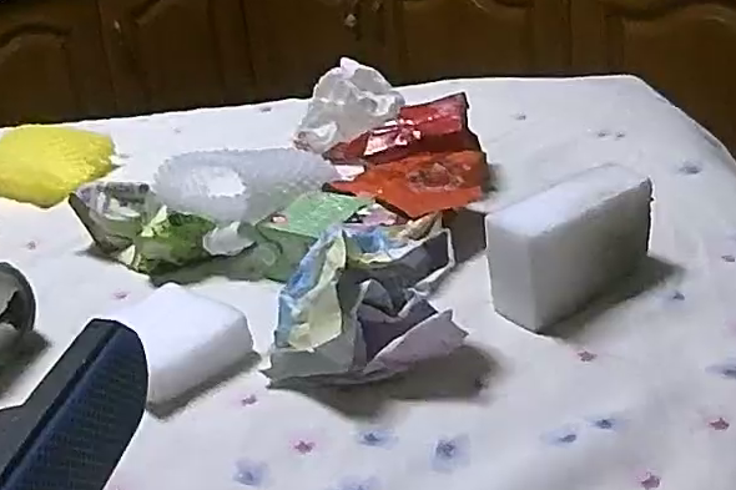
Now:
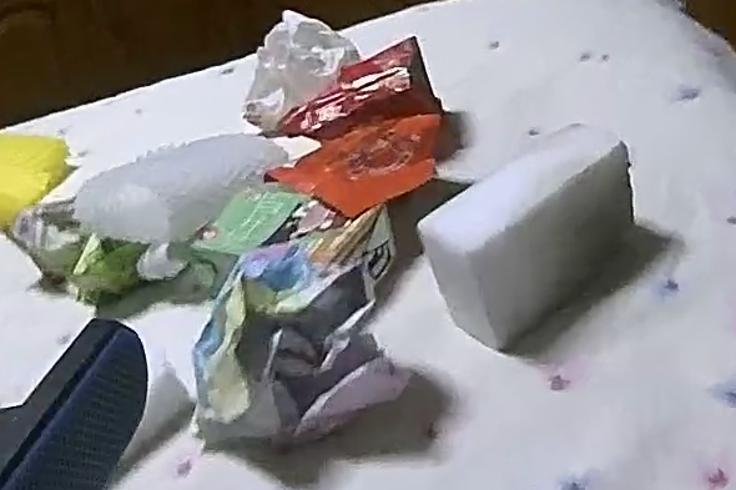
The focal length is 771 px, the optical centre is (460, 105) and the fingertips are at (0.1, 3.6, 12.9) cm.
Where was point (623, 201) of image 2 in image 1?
[644, 229]
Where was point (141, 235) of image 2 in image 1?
[214, 212]
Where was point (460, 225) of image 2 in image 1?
[522, 217]
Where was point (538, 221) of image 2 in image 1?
[583, 226]
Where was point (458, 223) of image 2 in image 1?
[519, 216]
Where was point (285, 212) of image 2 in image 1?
[349, 210]
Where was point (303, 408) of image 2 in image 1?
[374, 350]
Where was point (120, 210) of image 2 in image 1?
[198, 187]
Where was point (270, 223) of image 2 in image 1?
[336, 217]
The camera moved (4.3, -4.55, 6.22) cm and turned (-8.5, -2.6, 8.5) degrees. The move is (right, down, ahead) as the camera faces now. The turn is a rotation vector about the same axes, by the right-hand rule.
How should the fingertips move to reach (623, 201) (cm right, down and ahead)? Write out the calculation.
Same point in image 1: (644, 229)
Lens distortion: small
Corrected for the turn = (644, 229) rotated by (8.5, 2.6, -8.5) degrees = (687, 84)
Shift in y = 84 - 201 = -117 px
Pixels from centre = 84 - 105 = -21 px
Depth = (focal length · move down - pixels from centre · move ahead) / shift = (771 · (-4.55) - (-21) · 6.22) / (-117) = (-3508.05 - (-130.62)) / (-117) = -3377.43 / (-117) = 28.9 cm
Right of the camera = (x - centre x) · depth / focal length = (623 - 460) · 28.9 / 771 = 6.1 cm
Down from the camera = (y - centre y) · depth / focal length = (201 - 105) · 28.9 / 771 = 3.6 cm
From the fingertips = (right, down, depth) - fingertips = (6.1, 3.6, 28.9) - (0.1, 3.6, 12.9) = (6.0, 0.0, 16.0) cm
Would closing now pinch that exact spot? no
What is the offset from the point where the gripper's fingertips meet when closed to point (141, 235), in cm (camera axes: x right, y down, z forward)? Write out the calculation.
Same point in image 1: (214, 212)
Lens distortion: too large to triangulate
Estimated depth ≈ 33.4 cm
Right of the camera ≈ -14.9 cm
Down from the camera ≈ 6.1 cm
From the fingertips = (right, down, depth) - fingertips = (-14.9, 6.1, 33.4) - (0.1, 3.6, 12.9) = (-15.0, 2.5, 20.5) cm
Would closing now pinch that exact spot? no
